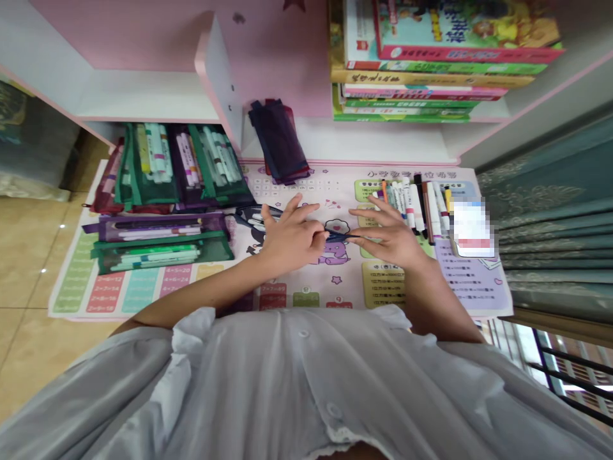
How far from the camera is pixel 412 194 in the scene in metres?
0.398

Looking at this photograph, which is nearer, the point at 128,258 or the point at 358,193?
the point at 128,258

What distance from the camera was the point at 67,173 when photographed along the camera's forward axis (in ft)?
2.989

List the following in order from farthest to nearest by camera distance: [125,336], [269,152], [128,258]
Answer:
[269,152] > [128,258] > [125,336]

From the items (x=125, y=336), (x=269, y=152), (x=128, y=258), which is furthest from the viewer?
(x=269, y=152)

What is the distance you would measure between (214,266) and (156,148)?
0.295 metres

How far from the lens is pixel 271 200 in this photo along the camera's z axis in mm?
405

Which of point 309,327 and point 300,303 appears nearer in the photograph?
point 309,327

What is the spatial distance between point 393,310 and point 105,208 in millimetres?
536

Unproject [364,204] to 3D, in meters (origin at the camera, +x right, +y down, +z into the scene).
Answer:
(0.121, -0.071, 0.424)

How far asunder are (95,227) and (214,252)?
22.1cm

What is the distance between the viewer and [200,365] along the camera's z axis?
0.529 feet

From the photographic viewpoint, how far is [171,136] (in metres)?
0.348

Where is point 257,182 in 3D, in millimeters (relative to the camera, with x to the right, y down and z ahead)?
(-105, -132, 412)

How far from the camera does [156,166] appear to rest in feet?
1.053

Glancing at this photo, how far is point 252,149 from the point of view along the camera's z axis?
0.435 m

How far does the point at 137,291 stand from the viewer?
32.9cm

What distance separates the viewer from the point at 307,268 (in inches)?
14.57

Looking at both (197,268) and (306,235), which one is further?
(197,268)

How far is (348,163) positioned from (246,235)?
12.05 inches

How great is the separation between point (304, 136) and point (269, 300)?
0.473m

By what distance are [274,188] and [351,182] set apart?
16.5 centimetres

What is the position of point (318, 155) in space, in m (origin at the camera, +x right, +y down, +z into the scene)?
(0.026, -0.224, 0.452)
